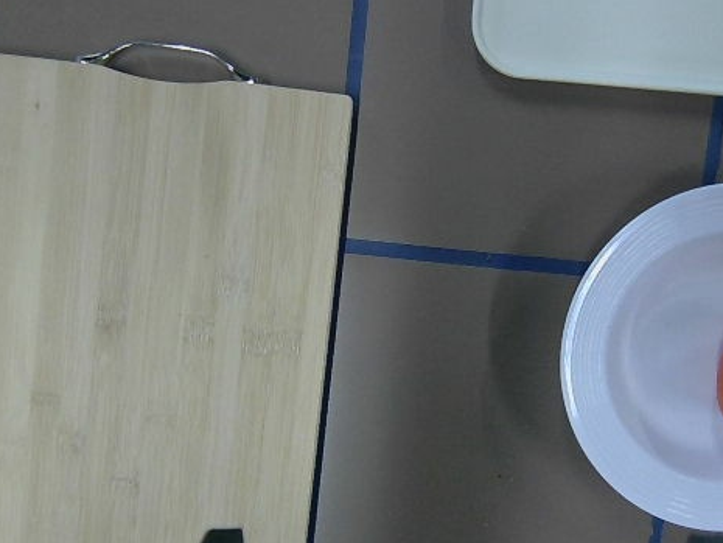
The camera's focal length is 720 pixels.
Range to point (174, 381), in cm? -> Approximately 47.5 centimeters.
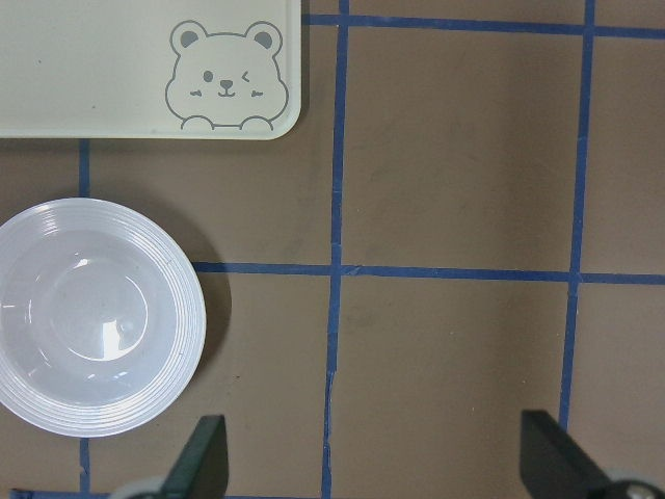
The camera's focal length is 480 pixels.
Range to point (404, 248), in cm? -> Approximately 47.6 centimeters.
